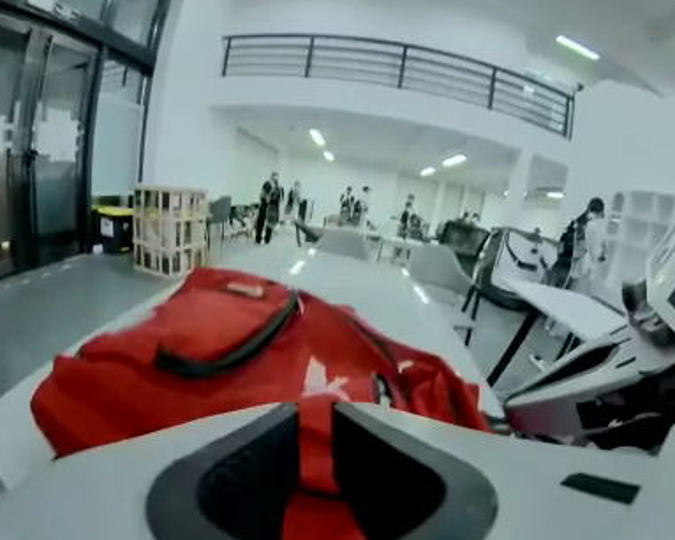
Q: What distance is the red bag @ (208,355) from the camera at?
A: It's roughly 0.17 meters from the lens.
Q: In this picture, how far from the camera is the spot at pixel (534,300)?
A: Its depth is about 0.96 meters.
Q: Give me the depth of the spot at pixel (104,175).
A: It's about 2.44 meters away.
